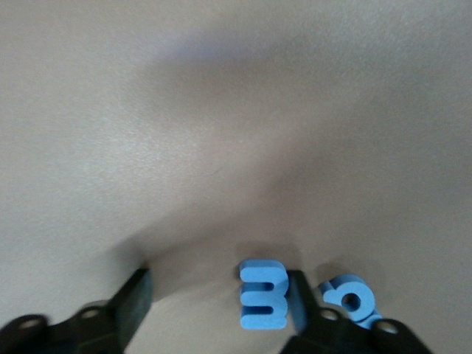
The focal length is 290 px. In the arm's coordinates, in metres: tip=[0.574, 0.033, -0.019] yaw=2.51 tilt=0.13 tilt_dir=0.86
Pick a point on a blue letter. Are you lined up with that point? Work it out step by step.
Blue letter: pixel (262, 302)
Spot straight below the gripper: (220, 288)
Gap right in the picture ≈ 0.023 m
Gap up in the picture ≈ 0.004 m
Picture right, in the arm's axes = (cos(yaw), sin(yaw)) = (cos(2.51), sin(2.51)) = (-0.807, 0.590)
Picture up, in the arm's axes = (-sin(yaw), cos(yaw)) = (-0.590, -0.807)
Move = gap right * picture right + gap up * picture up = 0.023 * (-0.807, 0.590) + 0.004 * (-0.590, -0.807) = (-0.021, 0.010) m
New position = tip + move = (0.574, 0.033) + (-0.021, 0.010) = (0.553, 0.043) m
Length of the move = sqrt((-0.021)^2 + 0.010^2) = 0.023 m
Lined up (within 0.02 m)? 0.023 >= 0.02, so no
